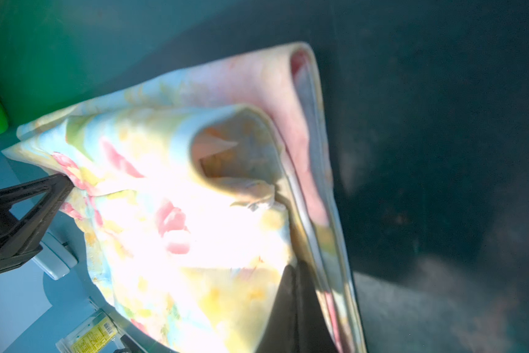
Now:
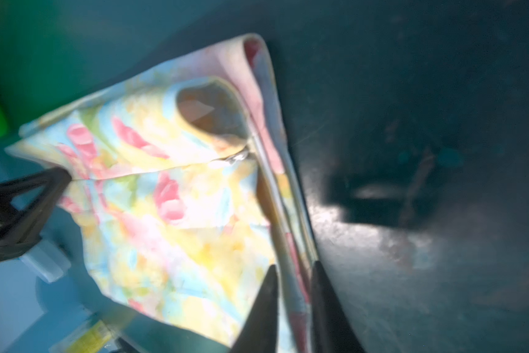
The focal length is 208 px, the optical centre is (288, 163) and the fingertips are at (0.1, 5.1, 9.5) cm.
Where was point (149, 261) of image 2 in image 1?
[151, 284]
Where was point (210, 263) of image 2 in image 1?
[217, 315]
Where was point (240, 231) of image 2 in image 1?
[264, 276]
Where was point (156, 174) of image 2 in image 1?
[156, 198]
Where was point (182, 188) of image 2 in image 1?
[189, 219]
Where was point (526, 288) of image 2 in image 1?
out of view
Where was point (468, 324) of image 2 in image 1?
out of view
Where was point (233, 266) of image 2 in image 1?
[249, 318]
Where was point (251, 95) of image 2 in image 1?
[292, 128]
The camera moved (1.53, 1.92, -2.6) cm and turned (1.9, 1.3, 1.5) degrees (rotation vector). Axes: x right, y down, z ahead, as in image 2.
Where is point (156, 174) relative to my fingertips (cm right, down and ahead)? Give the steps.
In image 1: (156, 198)
Lens distortion: small
Without the rotation = (156, 198) rotated by (-1.9, -1.3, -1.5) degrees = (149, 209)
Shift in y = 209 - 174 = 35 px
Pixels from centre = 209 - 163 = 46 px
Depth = (focal length * move down - pixels from centre * move ahead) / shift = (208 * 1.92 - 46 * (-2.6)) / 35 = (399.36 - (-119.6)) / 35 = 518.96 / 35 = 14.8 cm
Right of the camera = (x - centre x) * depth / focal length = (156 - 288) * 14.8 / 208 = -9.4 cm
Down from the camera = (y - centre y) * depth / focal length = (174 - 163) * 14.8 / 208 = 0.8 cm
From the fingertips = (right, down, depth) - fingertips = (-9.4, 0.8, 14.8) - (0.1, 5.1, 9.5) = (-9.5, -4.3, 5.3) cm
If I closed now, would that point be between the fingertips? no
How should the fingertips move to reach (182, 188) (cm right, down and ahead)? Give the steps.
In image 1: (189, 219)
Lens distortion: small
Without the rotation = (189, 219) rotated by (-1.9, -1.3, -1.5) degrees = (184, 230)
Shift in y = 230 - 188 = 42 px
Pixels from centre = 230 - 163 = 67 px
Depth = (focal length * move down - pixels from centre * move ahead) / shift = (208 * 1.92 - 67 * (-2.6)) / 42 = (399.36 - (-174.2)) / 42 = 573.56 / 42 = 13.7 cm
Right of the camera ≈ -7.1 cm
Down from the camera ≈ 1.5 cm
From the fingertips = (right, down, depth) - fingertips = (-7.1, 1.5, 13.7) - (0.1, 5.1, 9.5) = (-7.2, -3.6, 4.2) cm
If I closed now, would that point be between the fingertips? no
